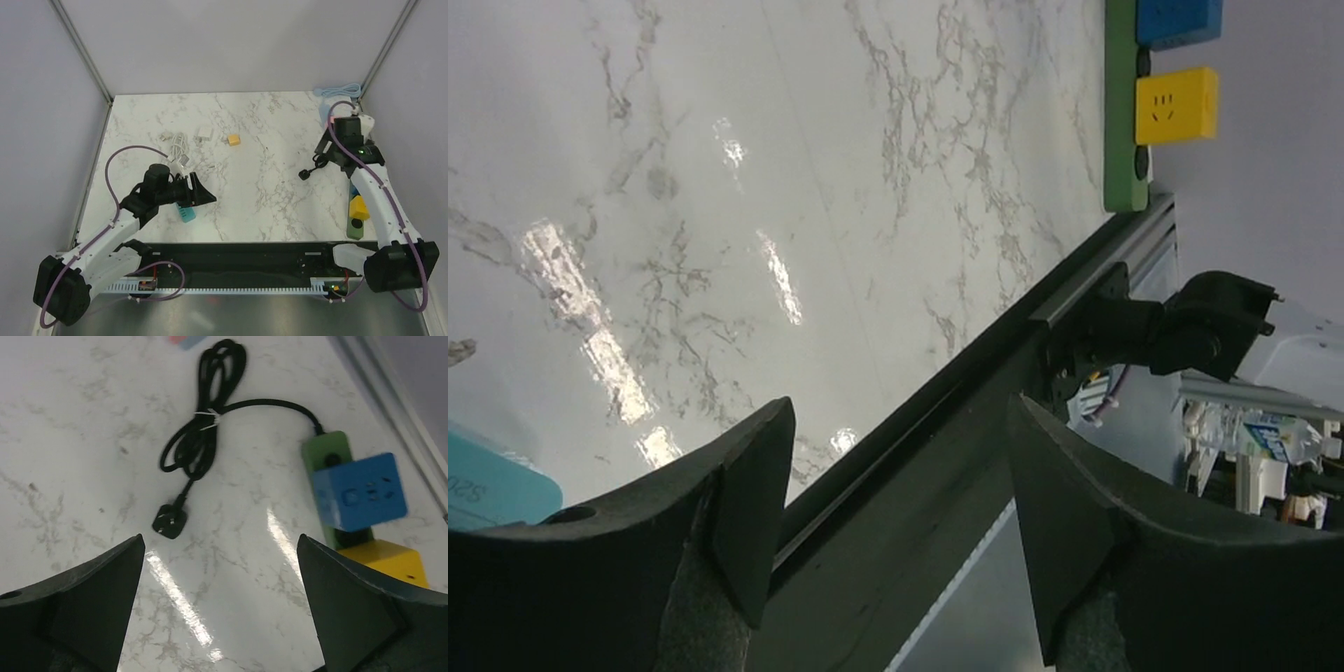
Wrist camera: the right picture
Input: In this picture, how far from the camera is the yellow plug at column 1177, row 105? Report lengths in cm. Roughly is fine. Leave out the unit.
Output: 50
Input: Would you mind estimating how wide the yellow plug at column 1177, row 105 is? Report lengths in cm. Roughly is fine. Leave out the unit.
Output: 7
